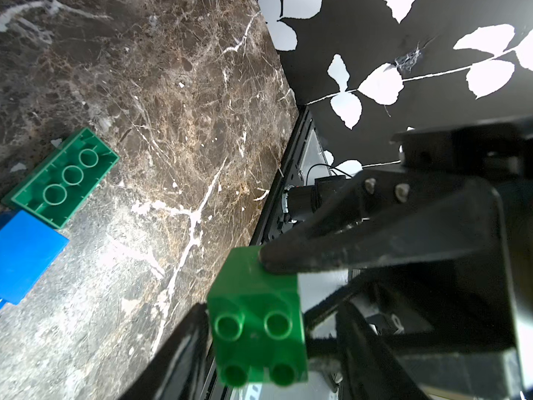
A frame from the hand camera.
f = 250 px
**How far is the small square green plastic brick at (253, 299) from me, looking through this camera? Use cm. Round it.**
About 8 centimetres

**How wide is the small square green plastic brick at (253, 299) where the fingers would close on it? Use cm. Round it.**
About 3 centimetres

